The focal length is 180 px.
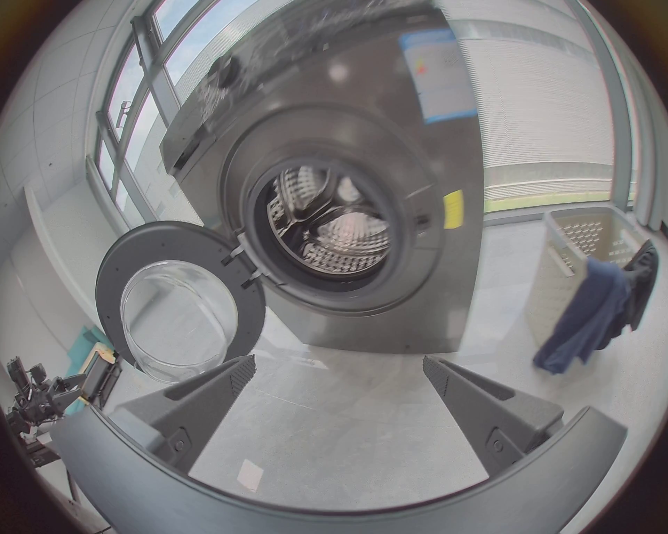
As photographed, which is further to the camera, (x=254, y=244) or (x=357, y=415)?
(x=357, y=415)

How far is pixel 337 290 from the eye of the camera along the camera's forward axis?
43.5 cm

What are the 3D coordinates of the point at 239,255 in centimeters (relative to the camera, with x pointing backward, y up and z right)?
(-39.6, 2.8, -22.3)

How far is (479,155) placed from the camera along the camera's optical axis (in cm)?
16.5

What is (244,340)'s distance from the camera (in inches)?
17.66

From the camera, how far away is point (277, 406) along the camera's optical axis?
1.792ft

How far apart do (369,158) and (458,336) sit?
18.77 inches

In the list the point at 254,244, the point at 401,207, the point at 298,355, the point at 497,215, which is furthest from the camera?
the point at 497,215

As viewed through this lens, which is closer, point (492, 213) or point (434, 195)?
point (434, 195)

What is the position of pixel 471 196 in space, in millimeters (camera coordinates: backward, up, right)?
(-202, 96, 186)

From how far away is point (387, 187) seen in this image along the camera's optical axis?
0.785ft

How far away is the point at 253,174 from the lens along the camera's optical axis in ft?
0.913

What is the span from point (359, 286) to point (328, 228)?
1.092ft

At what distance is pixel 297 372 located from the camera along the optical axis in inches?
25.07

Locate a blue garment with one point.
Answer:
(584,313)

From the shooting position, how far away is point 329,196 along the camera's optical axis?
0.571 metres

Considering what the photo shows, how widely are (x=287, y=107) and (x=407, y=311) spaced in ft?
1.442

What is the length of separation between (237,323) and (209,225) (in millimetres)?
262
